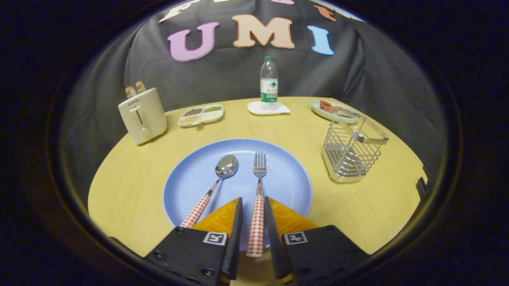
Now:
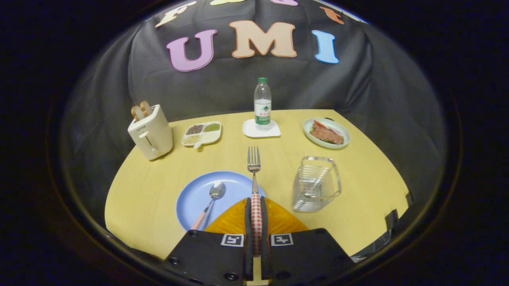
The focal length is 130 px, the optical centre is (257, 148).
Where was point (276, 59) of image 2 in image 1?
[275, 50]
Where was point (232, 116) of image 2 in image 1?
[233, 102]
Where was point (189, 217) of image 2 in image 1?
[180, 204]
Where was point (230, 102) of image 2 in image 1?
[230, 91]
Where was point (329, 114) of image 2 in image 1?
[331, 99]
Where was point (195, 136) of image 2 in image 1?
[193, 116]
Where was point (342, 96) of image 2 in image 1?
[340, 85]
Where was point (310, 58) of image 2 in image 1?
[307, 49]
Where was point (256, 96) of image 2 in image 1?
[262, 74]
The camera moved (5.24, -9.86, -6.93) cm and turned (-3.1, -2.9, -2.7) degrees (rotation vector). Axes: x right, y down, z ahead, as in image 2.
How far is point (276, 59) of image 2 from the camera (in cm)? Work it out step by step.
Same point in image 1: (275, 50)
Lens distortion: too large to triangulate
Estimated depth ≈ 53.3 cm
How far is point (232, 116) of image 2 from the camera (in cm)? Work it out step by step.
Same point in image 1: (233, 102)
Lens distortion: too large to triangulate
Estimated depth ≈ 62.5 cm
